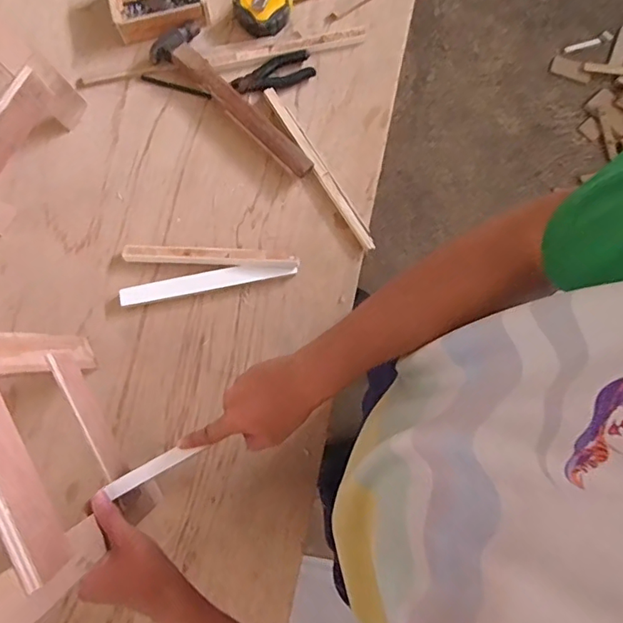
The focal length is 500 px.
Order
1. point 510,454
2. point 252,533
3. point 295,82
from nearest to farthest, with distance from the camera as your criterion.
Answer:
point 510,454, point 252,533, point 295,82

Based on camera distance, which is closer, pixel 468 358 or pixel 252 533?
pixel 468 358

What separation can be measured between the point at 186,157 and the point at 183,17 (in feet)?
0.700

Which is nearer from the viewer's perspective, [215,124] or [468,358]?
[468,358]

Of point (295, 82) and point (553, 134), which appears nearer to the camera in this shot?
point (295, 82)

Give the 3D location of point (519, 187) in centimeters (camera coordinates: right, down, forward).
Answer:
(61.8, -37.4, 151.7)

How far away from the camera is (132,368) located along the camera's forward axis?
2.231ft

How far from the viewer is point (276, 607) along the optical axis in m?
0.662

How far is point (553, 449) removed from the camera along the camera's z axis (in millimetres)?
246

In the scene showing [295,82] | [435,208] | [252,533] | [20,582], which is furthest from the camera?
[435,208]

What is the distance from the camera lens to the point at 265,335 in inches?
27.31

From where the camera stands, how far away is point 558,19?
5.307ft

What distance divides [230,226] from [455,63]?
1.241m

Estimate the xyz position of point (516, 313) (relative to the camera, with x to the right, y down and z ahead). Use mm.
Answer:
(135, 0, 342)

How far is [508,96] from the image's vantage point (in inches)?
60.62

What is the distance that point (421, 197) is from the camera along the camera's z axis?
1.507m

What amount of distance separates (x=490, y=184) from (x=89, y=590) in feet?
4.738

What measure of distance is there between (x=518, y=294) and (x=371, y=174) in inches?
15.56

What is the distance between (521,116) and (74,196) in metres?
1.358

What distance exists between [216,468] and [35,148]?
0.539m

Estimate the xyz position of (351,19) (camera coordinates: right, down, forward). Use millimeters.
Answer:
(63, -461, 764)

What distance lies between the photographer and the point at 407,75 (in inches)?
60.77

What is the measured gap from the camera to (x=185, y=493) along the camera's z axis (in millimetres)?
661
